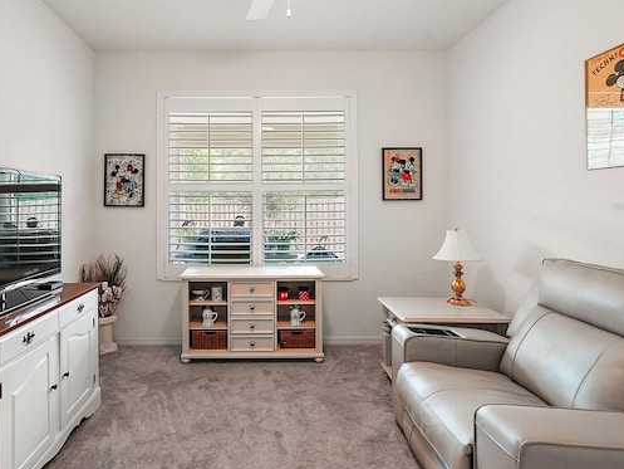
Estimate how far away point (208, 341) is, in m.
3.371
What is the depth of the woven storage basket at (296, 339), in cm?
339.6
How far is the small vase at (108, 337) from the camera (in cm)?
357.6
